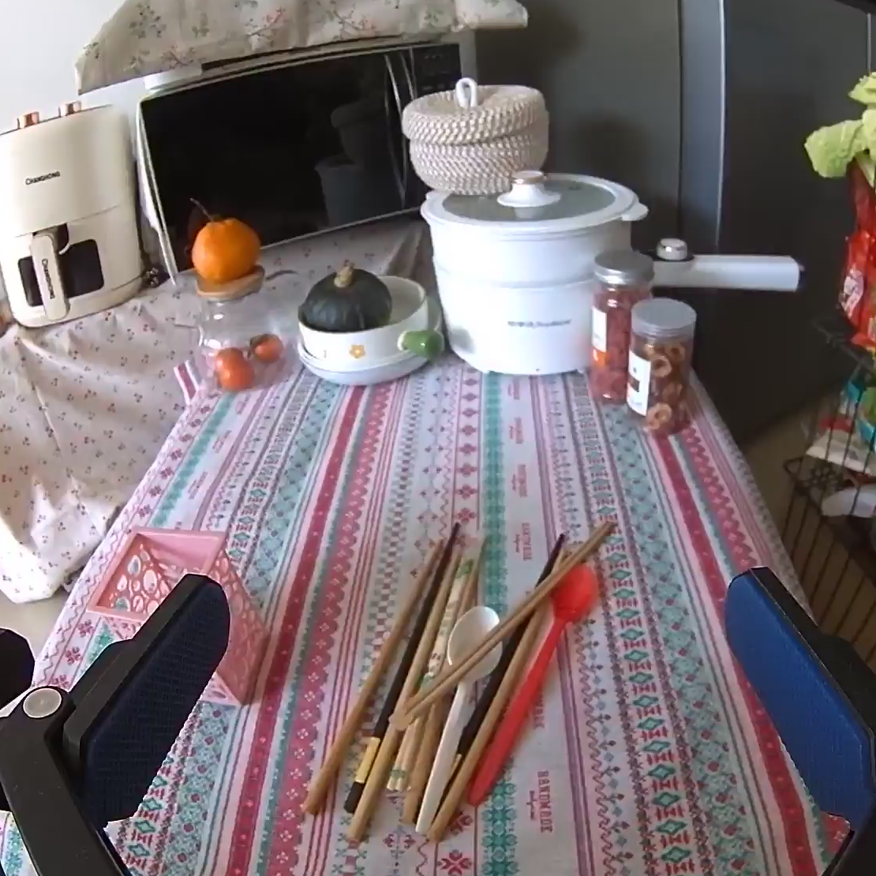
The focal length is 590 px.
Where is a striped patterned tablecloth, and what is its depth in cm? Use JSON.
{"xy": [398, 466], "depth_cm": 54.5}
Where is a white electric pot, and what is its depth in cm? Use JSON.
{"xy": [518, 293], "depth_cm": 58.5}
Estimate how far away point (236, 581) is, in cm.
35.3
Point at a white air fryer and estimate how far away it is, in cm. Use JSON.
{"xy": [59, 213], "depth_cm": 61.9}
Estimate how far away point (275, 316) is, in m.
0.708
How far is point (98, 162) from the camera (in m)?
0.641
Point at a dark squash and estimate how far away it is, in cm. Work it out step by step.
Location: (348, 305)
Edge pixels: (306, 297), (391, 297)
Apparent span = 391 - 306 = 85 px
Actual span ≈ 9.9 cm
Depth = focal length * actual span / apparent span = 590 * 9.9 / 85 = 68.7 cm
